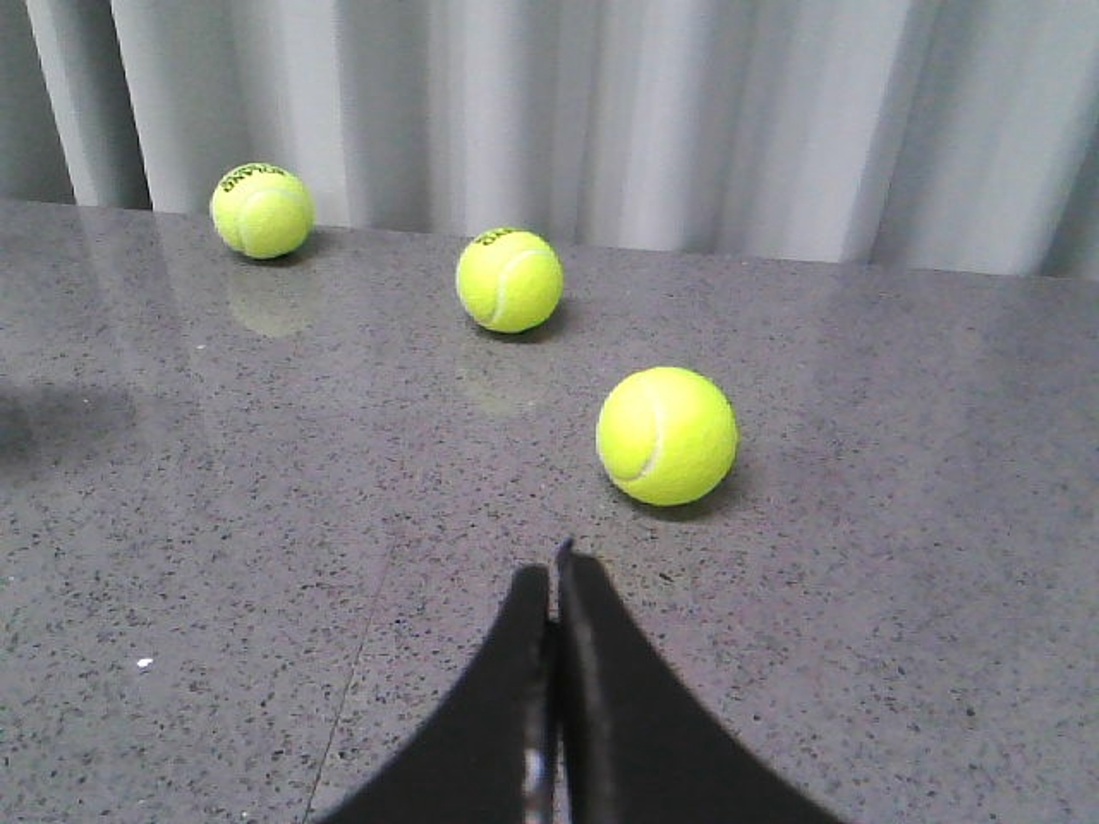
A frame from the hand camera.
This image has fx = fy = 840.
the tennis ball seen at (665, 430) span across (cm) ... 6.5
